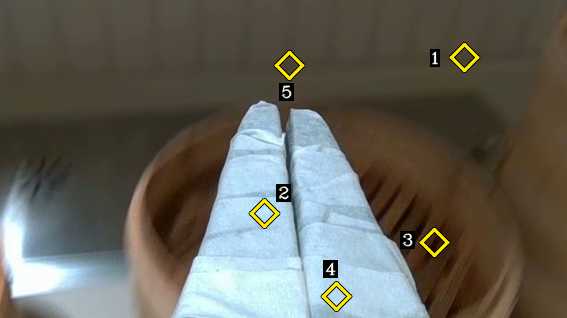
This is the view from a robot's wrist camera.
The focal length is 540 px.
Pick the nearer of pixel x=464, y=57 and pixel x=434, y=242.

pixel x=434, y=242

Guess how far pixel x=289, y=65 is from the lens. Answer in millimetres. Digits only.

762

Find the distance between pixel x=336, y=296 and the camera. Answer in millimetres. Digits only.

81

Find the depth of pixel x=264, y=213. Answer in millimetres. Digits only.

97

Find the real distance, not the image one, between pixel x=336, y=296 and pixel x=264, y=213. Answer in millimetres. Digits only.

22

